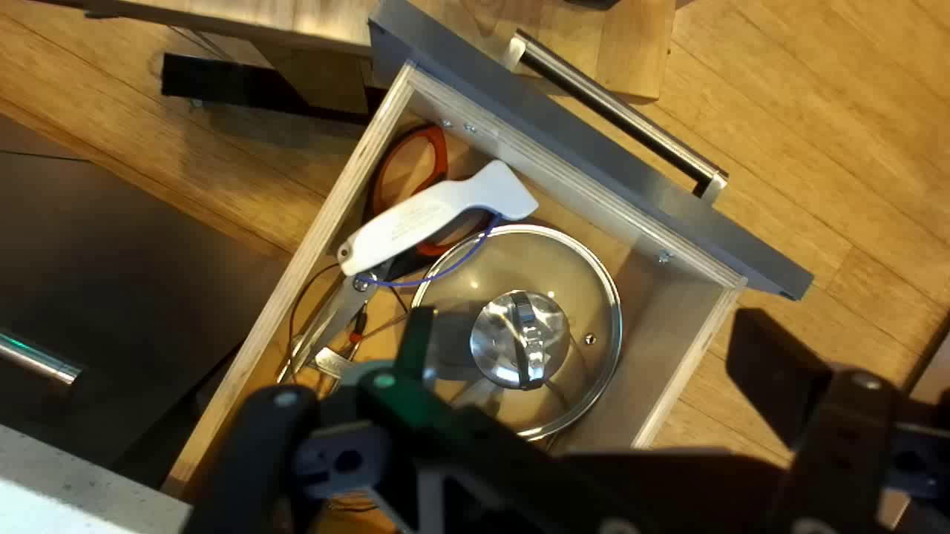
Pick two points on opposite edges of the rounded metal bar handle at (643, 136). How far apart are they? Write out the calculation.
True size ≈ 16.9 cm
Endpoints: (508, 43), (721, 191)
Size in pixels = √((721 − 508)² + (191 − 43)²) = 259 px
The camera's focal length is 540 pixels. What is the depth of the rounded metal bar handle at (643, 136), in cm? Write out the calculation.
Distance = focal length × true size / size in pixels = 540 × 16.9 / 259 = 35.2 cm
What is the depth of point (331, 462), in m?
0.111
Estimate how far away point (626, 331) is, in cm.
44.8
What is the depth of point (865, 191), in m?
1.266
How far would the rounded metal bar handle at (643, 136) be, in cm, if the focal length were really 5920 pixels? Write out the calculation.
Distance = focal length × true size / size in pixels = 5920 × 16.9 / 259 = 386.3 cm
